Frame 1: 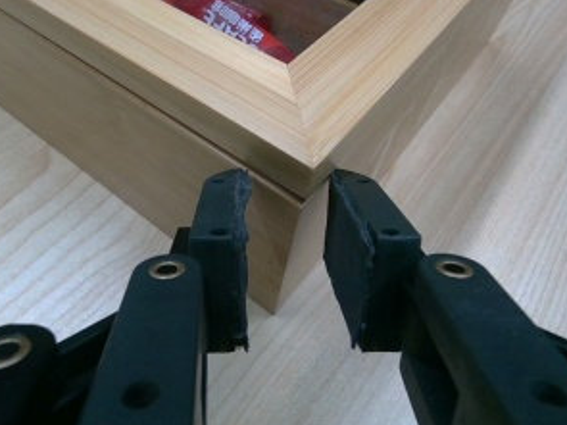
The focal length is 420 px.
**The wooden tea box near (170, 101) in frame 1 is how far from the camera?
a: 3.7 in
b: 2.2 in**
a

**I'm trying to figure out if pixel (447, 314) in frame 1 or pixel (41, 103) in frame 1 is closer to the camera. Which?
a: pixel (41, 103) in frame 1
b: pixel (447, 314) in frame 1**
b

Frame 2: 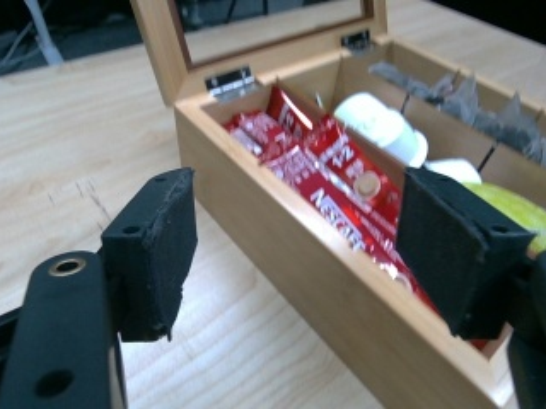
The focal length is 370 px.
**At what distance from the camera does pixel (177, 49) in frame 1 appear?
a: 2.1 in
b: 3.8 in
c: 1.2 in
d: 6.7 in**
b

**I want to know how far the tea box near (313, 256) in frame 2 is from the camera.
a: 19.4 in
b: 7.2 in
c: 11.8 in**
b

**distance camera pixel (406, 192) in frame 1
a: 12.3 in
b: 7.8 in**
b

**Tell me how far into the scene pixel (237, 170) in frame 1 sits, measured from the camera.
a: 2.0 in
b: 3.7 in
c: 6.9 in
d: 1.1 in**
b

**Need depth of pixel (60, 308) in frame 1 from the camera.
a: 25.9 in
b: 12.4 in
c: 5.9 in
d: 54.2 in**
c

